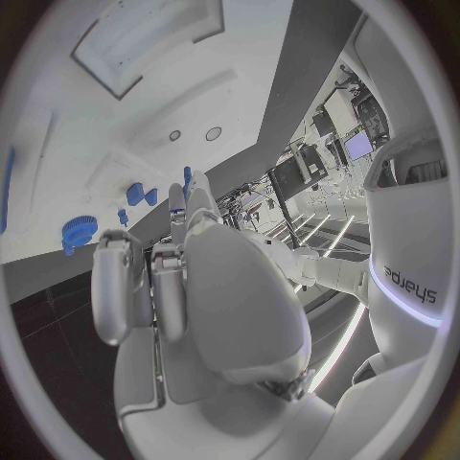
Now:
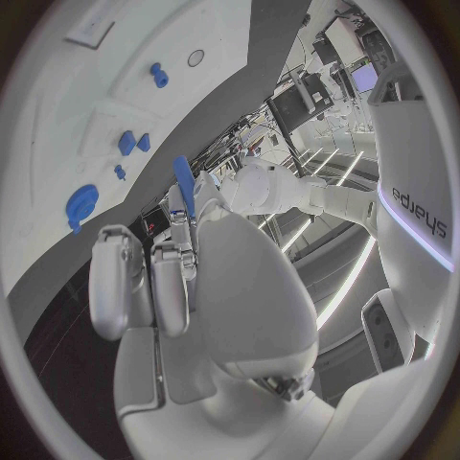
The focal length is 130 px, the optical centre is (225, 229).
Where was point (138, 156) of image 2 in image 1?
[143, 207]
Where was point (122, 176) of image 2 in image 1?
[124, 222]
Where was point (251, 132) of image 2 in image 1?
[251, 198]
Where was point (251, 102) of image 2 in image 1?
[254, 172]
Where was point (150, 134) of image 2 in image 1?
[159, 190]
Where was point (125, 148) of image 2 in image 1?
[132, 199]
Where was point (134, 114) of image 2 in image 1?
[147, 170]
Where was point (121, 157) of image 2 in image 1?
[126, 203]
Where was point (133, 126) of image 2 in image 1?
[144, 180]
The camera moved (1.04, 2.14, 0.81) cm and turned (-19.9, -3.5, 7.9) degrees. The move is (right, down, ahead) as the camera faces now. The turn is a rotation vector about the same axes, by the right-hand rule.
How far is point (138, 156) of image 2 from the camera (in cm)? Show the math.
In image 1: (143, 207)
Lens distortion: too large to triangulate
Estimated depth ≈ 19.9 cm
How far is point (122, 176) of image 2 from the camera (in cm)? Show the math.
In image 1: (124, 222)
Lens distortion: too large to triangulate
Estimated depth ≈ 15.9 cm
